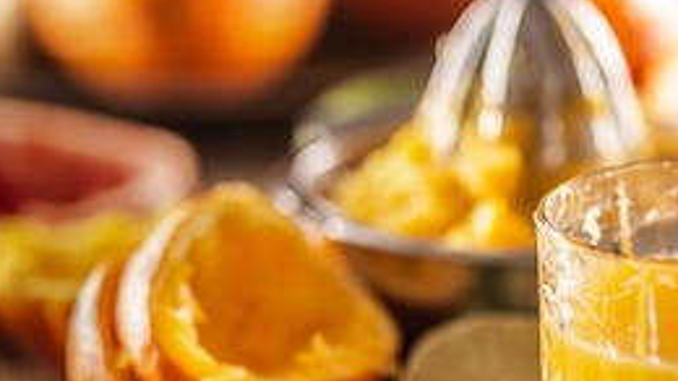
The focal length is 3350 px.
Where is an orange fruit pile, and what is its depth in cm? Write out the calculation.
Pixel: (222, 335)
Endpoints: (66, 369), (379, 304)
Size in the image = √((379 − 66)² + (369 − 304)²) = 320 px
Physical size ≈ 8.0 cm
Distance = focal length × physical size / size in the image = 3350 × 8.0 / 320 = 83.8 cm
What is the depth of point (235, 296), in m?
0.852
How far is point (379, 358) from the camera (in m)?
0.851
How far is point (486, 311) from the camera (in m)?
0.881
